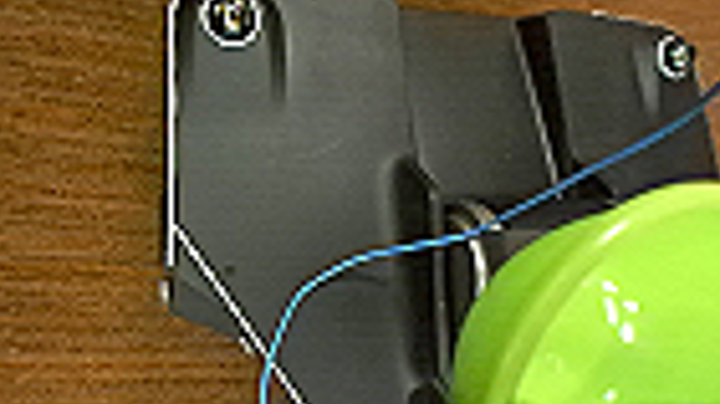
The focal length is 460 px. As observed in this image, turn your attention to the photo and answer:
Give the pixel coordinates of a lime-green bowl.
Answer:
[656,309]

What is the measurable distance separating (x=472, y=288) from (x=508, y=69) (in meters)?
0.318

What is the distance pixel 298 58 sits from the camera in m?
0.451

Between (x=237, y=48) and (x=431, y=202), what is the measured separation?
0.229 meters

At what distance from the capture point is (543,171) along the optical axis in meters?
0.531

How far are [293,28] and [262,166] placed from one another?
144 mm

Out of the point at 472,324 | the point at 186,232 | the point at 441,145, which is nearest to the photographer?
the point at 472,324

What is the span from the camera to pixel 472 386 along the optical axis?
0.405 ft

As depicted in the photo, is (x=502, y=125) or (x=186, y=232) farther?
(x=502, y=125)

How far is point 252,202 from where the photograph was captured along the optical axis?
0.409 m

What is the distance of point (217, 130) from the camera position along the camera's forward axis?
417mm

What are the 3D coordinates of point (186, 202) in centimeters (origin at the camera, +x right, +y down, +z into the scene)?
(-14.7, 0.0, 39.7)

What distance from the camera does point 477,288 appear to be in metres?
0.355

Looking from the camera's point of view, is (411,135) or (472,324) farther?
(411,135)

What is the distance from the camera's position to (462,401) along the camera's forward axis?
126 mm

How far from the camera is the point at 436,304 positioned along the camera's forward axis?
39.1 centimetres

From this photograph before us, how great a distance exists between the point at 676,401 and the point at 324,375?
11.53 inches

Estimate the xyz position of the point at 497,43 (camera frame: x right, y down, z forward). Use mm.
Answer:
(170, -195, 567)
